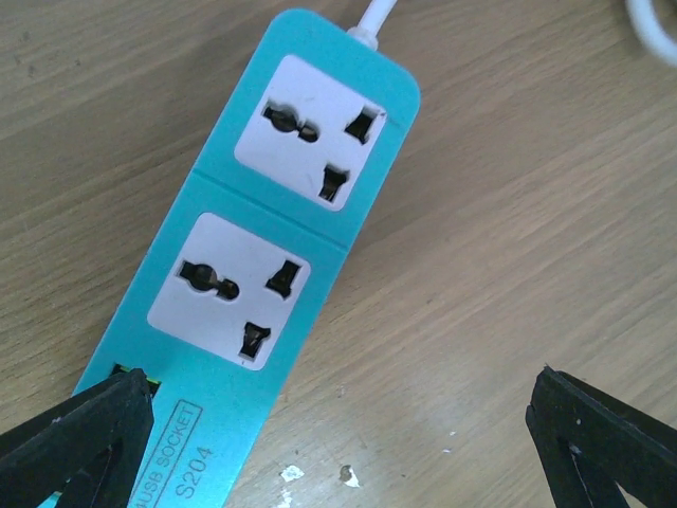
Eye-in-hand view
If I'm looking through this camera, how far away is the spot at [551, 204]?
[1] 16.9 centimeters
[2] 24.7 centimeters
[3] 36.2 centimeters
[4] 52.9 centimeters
1
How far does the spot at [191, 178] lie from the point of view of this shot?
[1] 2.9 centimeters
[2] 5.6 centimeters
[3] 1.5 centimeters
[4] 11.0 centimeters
4
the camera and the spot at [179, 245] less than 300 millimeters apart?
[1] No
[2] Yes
2
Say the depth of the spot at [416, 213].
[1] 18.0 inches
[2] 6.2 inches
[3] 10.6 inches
2
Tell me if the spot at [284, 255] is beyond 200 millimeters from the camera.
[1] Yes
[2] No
2
